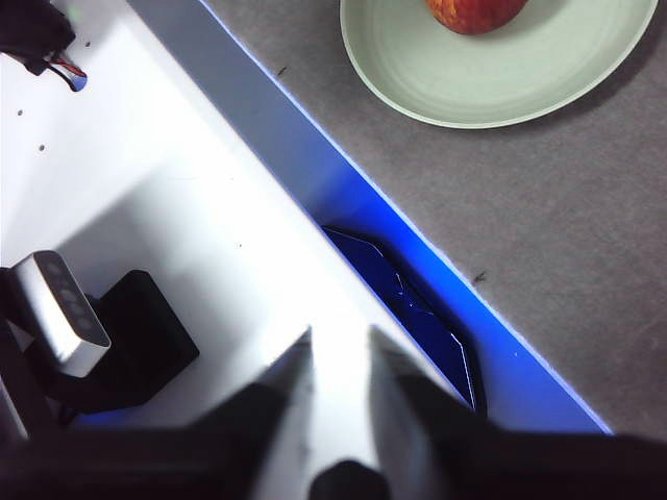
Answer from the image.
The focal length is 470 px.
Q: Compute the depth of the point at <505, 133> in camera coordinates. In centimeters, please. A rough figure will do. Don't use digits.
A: thirty-one centimetres
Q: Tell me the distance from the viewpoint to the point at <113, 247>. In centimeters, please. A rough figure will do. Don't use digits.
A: thirty-nine centimetres
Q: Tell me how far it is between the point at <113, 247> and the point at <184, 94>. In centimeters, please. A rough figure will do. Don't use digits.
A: fourteen centimetres
